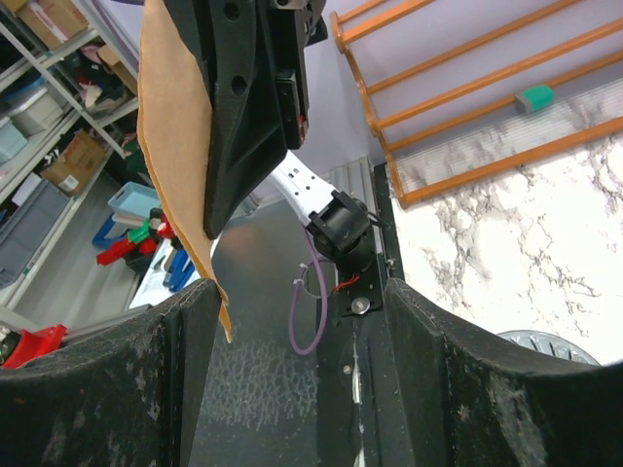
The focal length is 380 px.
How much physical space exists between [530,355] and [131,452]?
3.27 inches

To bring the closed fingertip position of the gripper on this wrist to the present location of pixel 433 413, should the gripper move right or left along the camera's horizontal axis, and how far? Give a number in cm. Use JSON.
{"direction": "right", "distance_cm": 3.3}

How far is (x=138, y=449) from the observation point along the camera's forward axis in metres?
0.082

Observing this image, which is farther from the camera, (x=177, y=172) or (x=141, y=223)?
(x=141, y=223)

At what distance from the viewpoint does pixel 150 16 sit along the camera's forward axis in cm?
15.4

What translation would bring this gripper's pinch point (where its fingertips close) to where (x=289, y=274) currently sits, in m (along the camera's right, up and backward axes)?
(-0.041, -0.053, -0.569)

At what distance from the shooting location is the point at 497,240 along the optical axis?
1.856ft

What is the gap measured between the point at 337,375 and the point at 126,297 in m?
2.215

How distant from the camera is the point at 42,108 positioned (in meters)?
2.146

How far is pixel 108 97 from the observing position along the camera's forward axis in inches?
87.73

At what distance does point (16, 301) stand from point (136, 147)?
3.736ft

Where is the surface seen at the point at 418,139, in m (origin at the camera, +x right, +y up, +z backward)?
(0.212, 0.198, -0.780)

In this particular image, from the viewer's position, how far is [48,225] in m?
2.041

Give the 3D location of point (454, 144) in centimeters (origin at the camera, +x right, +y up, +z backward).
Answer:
(27.4, 18.0, -74.5)

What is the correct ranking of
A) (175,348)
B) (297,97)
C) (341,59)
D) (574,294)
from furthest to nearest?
1. (341,59)
2. (574,294)
3. (297,97)
4. (175,348)

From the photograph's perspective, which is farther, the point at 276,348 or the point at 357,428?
the point at 276,348

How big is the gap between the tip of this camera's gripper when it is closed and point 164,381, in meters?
0.065

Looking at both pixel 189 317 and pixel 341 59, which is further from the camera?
pixel 341 59

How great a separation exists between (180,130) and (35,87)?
2.635 meters

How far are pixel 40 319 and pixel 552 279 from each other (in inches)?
98.23

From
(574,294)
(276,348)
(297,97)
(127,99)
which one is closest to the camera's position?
(297,97)

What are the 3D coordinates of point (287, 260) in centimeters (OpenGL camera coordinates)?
(-5.2, -4.7, -74.5)

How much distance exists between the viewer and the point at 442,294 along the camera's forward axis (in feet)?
1.811

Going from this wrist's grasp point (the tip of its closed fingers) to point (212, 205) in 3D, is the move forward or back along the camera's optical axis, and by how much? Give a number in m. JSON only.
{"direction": "forward", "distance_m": 0.051}

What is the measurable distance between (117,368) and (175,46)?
0.148 metres

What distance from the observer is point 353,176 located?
81.4cm

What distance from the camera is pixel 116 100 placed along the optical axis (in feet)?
7.302
